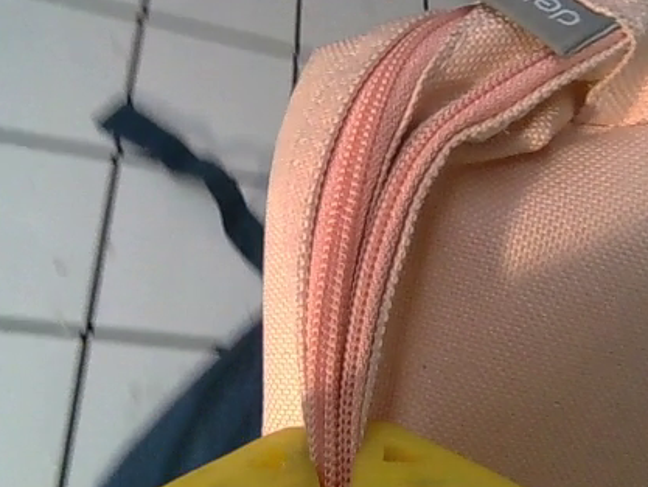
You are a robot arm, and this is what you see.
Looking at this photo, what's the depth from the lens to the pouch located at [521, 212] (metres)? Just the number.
0.110
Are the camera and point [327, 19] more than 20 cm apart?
Yes.
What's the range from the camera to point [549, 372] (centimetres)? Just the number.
11.6
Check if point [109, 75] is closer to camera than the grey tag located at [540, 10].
No.
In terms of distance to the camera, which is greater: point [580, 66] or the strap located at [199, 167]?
strap located at [199, 167]
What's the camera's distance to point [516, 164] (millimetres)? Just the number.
109
